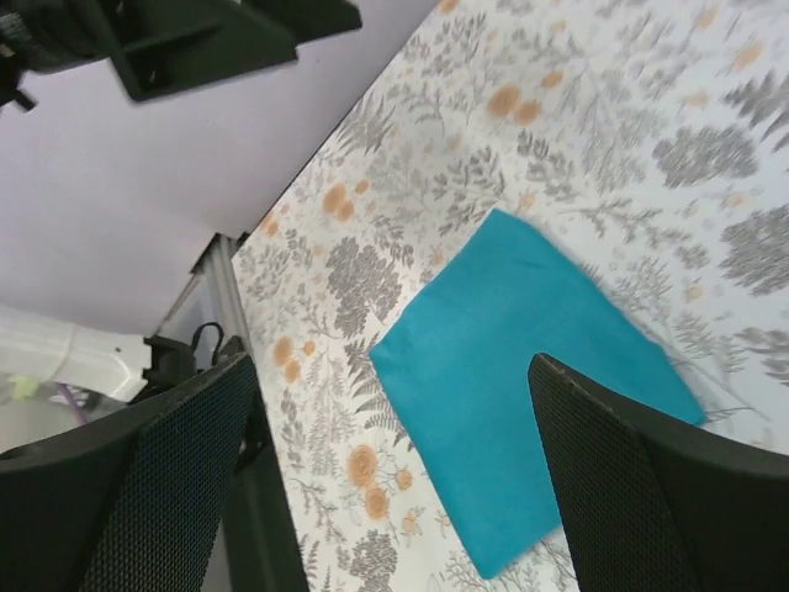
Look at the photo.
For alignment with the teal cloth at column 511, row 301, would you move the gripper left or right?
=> right
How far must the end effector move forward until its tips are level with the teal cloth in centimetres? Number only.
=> 18.1
